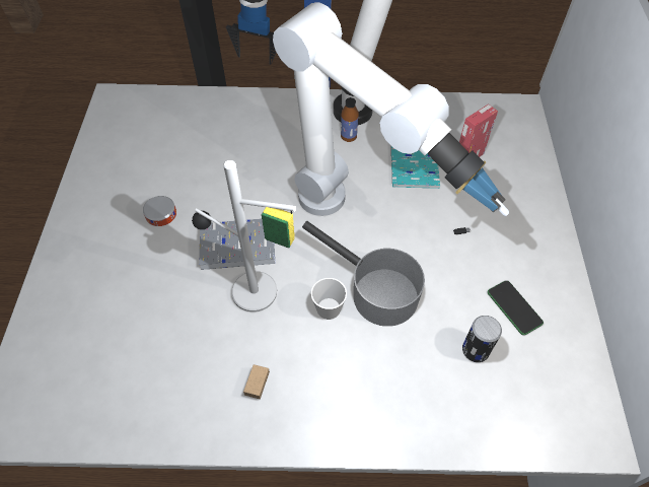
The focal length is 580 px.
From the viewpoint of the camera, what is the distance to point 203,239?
154.3 centimetres

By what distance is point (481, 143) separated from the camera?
1681mm

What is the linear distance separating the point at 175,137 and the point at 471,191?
98.4cm

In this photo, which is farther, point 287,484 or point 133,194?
point 287,484

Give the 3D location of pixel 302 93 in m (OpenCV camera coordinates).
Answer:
(-0.049, -0.338, 1.320)

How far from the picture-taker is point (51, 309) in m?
1.453

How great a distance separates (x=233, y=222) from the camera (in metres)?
1.574

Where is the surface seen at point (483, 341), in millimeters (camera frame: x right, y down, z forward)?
(350, 216, 1278)

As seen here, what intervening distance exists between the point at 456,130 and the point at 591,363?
80.4 cm

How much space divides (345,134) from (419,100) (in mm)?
597

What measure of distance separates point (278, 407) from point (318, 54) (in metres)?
0.772

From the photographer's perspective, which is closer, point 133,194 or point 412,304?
point 412,304

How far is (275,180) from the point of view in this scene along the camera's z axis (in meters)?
1.691

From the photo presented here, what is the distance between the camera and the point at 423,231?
1.588m

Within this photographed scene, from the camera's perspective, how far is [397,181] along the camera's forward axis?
5.488 ft

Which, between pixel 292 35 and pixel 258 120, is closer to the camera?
pixel 292 35

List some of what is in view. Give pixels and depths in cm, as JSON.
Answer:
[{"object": "phone", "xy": [515, 307], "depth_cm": 144.6}, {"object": "box", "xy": [478, 130], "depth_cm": 160.6}, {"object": "pot", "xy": [381, 281], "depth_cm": 149.4}, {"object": "book", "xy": [414, 170], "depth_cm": 169.5}]

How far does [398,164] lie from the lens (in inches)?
67.24
